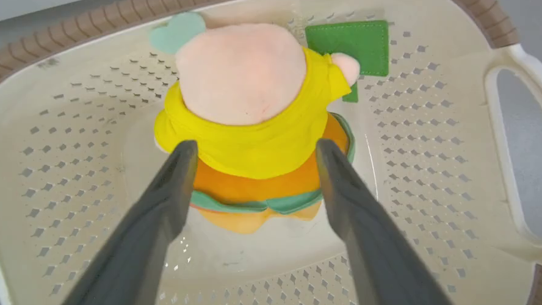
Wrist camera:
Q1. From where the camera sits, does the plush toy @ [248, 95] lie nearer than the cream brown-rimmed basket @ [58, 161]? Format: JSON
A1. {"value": true}

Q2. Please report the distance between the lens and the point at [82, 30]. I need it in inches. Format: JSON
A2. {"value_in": 5.5}

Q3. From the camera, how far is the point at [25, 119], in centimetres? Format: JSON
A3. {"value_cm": 17.2}

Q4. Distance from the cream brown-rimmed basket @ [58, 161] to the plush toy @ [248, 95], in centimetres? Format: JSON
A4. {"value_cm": 15.6}

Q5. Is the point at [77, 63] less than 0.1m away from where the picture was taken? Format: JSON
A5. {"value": false}

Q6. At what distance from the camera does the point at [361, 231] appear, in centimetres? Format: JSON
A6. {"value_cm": 6.8}

